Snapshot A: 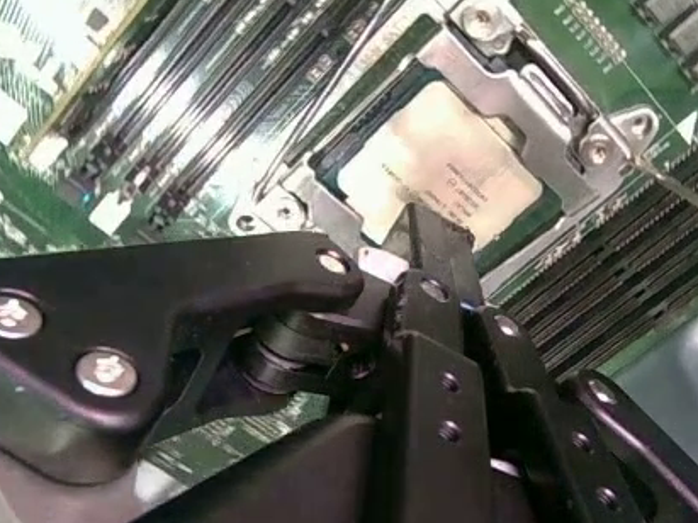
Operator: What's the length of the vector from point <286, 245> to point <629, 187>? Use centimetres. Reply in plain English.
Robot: The straight-line distance between point <286, 245> and point <629, 187> is 11.2 centimeters.
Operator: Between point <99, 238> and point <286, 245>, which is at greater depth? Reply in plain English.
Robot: From the camera's viewpoint, the farther of point <99, 238> and point <286, 245> is point <99, 238>.
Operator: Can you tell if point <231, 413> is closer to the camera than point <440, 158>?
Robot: Yes
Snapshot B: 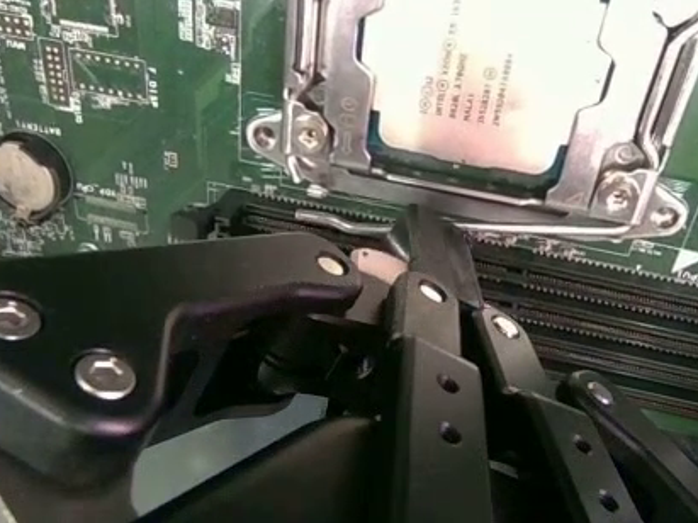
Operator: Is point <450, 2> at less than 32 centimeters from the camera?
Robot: Yes
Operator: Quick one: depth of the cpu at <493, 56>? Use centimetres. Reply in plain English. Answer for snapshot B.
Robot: Along the camera's viewing axis, the cpu at <493, 56> is 13.5 centimeters out.
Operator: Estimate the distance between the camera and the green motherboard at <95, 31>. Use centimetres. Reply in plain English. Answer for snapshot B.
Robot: The image puts the green motherboard at <95, 31> at a depth of 16.2 centimeters.
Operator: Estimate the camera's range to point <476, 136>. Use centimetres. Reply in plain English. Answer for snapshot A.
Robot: The camera sees point <476, 136> at a depth of 17.0 centimeters.
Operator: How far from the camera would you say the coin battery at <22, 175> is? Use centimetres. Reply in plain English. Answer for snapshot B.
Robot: Looking through the camera, the coin battery at <22, 175> is about 18.2 centimeters away.
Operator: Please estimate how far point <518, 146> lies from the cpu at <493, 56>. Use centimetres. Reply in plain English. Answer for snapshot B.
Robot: Between point <518, 146> and the cpu at <493, 56>, the distance is 2.0 centimeters.
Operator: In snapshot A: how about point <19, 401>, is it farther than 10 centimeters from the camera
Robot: No
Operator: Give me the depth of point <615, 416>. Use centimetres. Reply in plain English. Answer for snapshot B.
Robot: Relative to the camera, point <615, 416> sits at a depth of 11.2 centimeters.
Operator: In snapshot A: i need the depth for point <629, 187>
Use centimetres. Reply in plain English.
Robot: The range from the camera to point <629, 187> is 18.3 centimeters.
